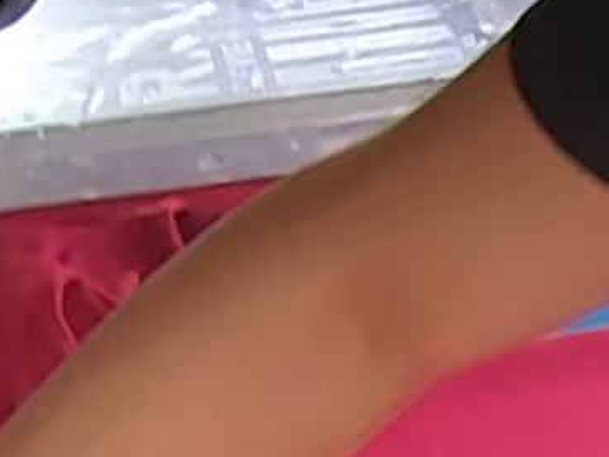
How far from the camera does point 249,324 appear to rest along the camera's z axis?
0.324 meters

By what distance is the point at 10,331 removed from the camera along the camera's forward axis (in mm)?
504

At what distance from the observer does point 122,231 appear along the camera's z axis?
590 millimetres

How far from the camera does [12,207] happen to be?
65.7 cm

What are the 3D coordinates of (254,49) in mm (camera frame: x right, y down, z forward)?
(-35, -125, 811)

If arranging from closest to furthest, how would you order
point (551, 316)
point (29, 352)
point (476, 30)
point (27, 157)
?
point (551, 316), point (29, 352), point (27, 157), point (476, 30)

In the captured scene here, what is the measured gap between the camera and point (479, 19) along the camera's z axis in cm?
82.4

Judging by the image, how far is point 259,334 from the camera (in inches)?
12.78

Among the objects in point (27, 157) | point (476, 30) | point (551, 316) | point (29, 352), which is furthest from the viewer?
point (476, 30)

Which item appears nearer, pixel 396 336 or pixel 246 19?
pixel 396 336

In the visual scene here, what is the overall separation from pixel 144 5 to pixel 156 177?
0.261 metres

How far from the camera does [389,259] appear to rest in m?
0.314

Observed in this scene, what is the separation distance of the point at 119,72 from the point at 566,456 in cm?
45.2

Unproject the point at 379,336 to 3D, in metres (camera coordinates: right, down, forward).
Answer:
(0.020, 0.029, 0.323)

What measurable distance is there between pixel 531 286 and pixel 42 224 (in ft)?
1.215

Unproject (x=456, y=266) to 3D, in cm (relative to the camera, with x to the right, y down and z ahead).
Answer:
(3.9, 1.0, 31.2)

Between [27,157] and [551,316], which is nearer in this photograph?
[551,316]

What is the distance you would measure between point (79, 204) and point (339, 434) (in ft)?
1.163

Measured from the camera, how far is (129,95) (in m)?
0.768

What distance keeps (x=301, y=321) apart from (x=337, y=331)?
0.010 m

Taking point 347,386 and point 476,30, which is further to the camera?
point 476,30

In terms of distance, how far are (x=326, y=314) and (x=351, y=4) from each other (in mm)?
576

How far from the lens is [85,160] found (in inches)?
25.74
